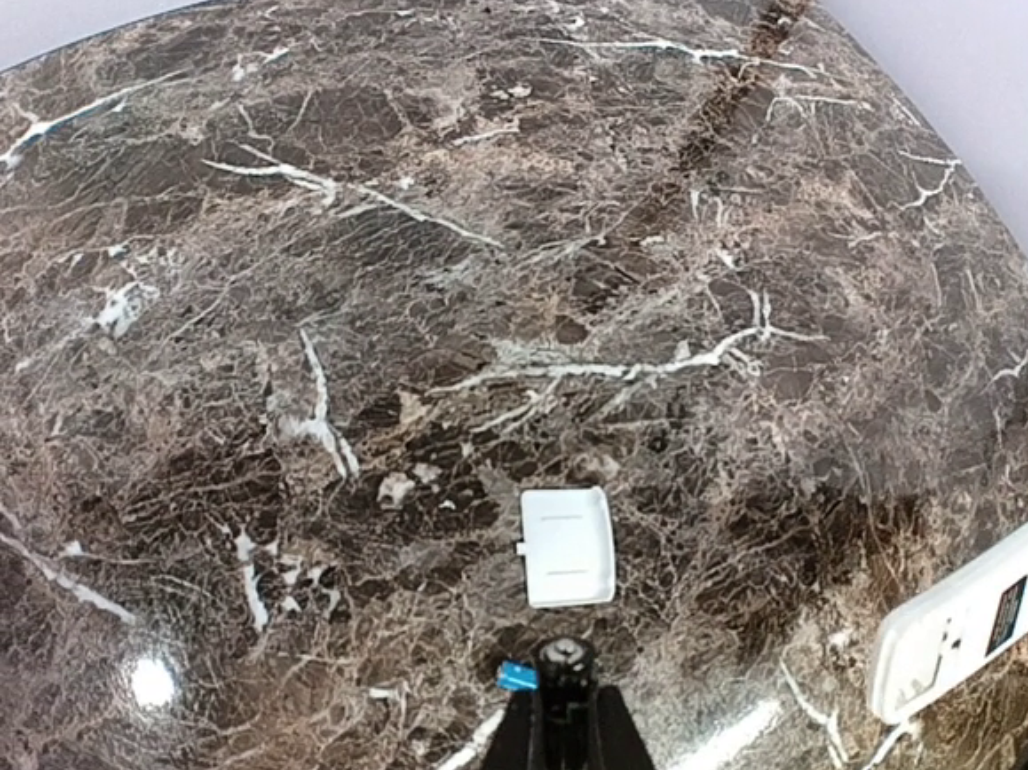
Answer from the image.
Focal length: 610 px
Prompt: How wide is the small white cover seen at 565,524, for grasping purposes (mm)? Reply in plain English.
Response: Looks like 40 millimetres.

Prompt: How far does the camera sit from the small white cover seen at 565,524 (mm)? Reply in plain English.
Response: 251 millimetres, roughly.

